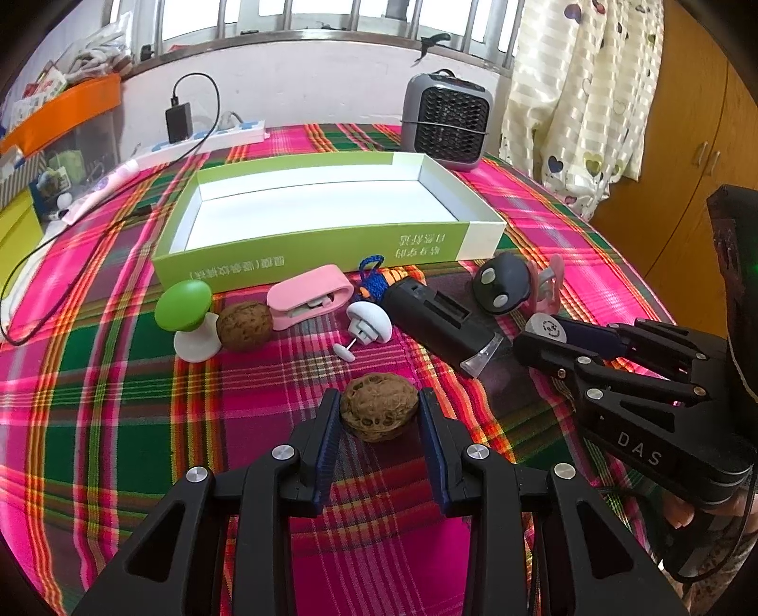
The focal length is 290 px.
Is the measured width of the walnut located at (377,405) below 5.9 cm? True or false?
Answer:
True.
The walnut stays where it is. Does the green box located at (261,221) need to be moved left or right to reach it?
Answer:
Right.
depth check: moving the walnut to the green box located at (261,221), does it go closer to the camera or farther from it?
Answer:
Farther.
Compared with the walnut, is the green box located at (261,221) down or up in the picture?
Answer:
Up.
